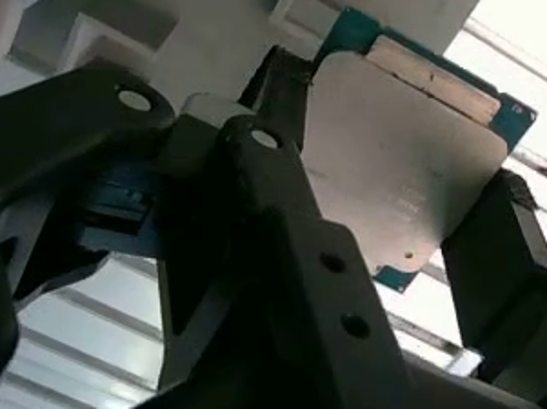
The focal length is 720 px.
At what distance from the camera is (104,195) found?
0.107 m

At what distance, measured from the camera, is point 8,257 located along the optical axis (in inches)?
3.58

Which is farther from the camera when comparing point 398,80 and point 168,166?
point 398,80

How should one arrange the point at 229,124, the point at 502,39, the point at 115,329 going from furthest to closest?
the point at 115,329
the point at 502,39
the point at 229,124

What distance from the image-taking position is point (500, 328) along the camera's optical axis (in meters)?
0.130

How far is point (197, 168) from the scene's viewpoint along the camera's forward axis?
0.362 feet

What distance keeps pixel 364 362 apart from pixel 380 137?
7.7 centimetres

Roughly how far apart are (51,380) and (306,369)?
0.405 meters

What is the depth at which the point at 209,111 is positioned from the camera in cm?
12.4

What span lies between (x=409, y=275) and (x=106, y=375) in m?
0.317

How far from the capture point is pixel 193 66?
32.6 cm

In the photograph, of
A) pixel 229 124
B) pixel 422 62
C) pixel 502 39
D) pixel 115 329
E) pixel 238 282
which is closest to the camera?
pixel 238 282

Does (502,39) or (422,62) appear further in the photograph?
(502,39)

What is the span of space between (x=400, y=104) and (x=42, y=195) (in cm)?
7.5

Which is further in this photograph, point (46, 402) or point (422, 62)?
point (46, 402)

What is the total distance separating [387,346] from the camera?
0.260 feet

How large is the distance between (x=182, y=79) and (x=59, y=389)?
223 mm

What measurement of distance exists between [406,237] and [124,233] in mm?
69

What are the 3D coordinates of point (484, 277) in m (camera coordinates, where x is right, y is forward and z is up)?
(0.042, 0.139, -0.014)

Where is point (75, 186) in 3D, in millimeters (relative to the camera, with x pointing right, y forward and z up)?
(-28, 104, 3)

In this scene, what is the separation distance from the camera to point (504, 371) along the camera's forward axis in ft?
0.387

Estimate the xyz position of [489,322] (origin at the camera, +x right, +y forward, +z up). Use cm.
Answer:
(4.1, 13.3, -2.2)

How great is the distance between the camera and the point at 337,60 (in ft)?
0.450
